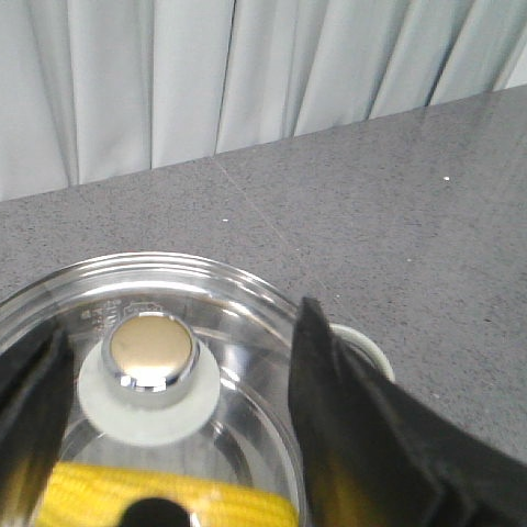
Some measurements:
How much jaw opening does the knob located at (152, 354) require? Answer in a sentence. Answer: The physical width of the knob located at (152, 354) comes out to 6.0 cm.
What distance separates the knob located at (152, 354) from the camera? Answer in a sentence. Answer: The camera sees the knob located at (152, 354) at a depth of 24.1 cm.
